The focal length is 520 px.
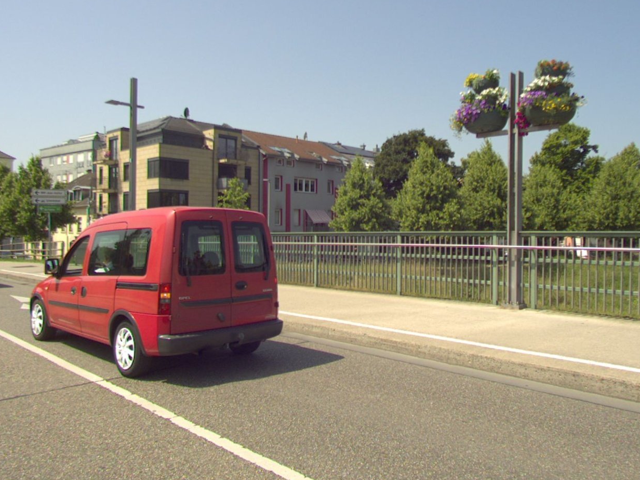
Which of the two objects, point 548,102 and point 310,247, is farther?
point 548,102

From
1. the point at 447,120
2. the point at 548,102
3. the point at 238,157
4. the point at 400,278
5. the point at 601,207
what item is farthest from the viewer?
the point at 238,157

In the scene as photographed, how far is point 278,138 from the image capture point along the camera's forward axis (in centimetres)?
6079

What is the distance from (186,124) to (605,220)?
39698 mm

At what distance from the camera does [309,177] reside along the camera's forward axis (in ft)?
185

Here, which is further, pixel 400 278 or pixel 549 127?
pixel 400 278

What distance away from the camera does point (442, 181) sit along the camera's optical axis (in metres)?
34.2

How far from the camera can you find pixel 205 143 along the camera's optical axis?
160ft

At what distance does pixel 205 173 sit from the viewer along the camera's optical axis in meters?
47.3

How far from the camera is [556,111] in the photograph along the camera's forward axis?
796 cm

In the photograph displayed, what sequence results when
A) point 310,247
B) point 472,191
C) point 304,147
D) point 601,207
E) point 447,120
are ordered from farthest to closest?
point 304,147, point 601,207, point 472,191, point 447,120, point 310,247

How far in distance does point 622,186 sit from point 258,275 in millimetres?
47857

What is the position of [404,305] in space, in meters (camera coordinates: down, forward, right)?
(1.18, 9.68, 1.58)

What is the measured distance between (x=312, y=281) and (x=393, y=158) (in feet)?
149

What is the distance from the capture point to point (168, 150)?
147 feet

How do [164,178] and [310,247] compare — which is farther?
[164,178]

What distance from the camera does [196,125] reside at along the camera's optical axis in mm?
52848

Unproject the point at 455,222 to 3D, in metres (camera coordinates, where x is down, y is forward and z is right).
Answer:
(-1.10, 32.62, 8.59)

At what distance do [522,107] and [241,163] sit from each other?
4139cm

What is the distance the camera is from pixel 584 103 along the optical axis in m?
7.83

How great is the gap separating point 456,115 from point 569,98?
2.08 metres

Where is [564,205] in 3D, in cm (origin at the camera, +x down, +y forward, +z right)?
(-273, 4177, 1994)

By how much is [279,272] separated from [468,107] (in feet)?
17.9
